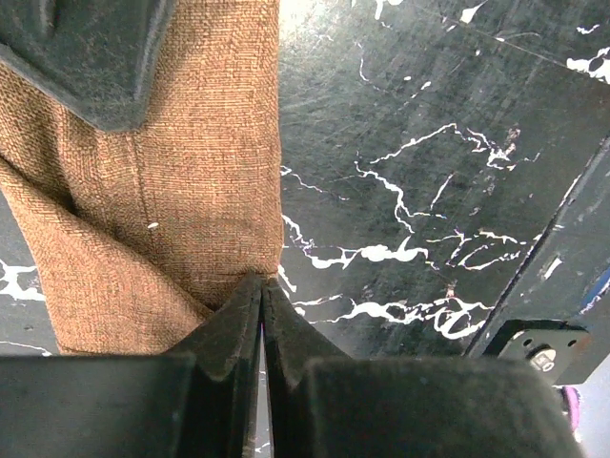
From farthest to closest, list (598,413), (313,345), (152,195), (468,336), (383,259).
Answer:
1. (598,413)
2. (468,336)
3. (383,259)
4. (152,195)
5. (313,345)

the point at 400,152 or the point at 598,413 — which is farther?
the point at 598,413

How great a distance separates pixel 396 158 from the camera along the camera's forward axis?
0.17 m

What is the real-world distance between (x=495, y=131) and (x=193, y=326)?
0.466 ft

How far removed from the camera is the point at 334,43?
0.446ft

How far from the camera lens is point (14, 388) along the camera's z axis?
30mm

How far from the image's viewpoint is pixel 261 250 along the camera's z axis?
14.3 centimetres

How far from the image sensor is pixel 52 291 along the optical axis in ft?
0.40

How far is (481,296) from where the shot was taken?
0.23 m

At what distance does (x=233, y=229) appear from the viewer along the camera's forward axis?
13.5 centimetres

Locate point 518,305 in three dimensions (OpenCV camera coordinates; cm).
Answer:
(12.3, 4.5, 24.9)

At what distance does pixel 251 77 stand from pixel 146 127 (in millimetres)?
33

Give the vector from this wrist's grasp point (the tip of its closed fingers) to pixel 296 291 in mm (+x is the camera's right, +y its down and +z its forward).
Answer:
(12, 9, 37)

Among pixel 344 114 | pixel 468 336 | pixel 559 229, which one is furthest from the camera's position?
pixel 468 336

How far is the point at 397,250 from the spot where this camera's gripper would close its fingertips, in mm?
74

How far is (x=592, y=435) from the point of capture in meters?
0.39

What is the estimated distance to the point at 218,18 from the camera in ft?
0.35

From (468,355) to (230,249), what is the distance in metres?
0.18

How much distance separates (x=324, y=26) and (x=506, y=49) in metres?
0.07

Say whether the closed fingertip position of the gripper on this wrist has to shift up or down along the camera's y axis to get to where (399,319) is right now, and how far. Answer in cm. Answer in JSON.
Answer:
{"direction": "down", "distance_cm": 2.8}

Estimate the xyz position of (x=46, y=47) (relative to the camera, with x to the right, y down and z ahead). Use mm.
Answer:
(-53, -37, 79)

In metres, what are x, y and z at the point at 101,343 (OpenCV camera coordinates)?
(-0.068, 0.038, 0.131)

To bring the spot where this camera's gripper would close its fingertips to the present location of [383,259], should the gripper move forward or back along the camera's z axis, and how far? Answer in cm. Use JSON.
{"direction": "forward", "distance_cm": 4.4}

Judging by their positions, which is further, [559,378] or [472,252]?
[559,378]

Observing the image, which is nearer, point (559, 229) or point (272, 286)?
point (272, 286)

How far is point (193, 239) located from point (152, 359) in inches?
4.06

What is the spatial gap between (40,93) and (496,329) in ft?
0.85
